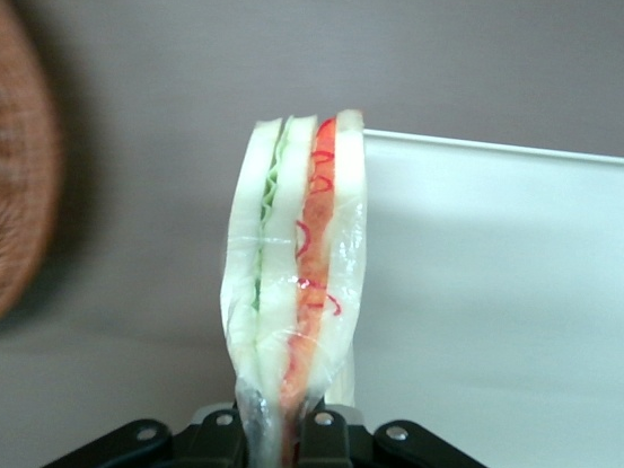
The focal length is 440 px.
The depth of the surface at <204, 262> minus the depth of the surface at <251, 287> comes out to one hundred seventy-six millimetres.
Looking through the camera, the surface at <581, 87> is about two hundred seventy-four millimetres away.
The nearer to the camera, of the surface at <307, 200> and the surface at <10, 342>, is the surface at <307, 200>.
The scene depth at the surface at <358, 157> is one hundred sixty-three millimetres.
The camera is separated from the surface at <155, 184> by three hundred five millimetres.
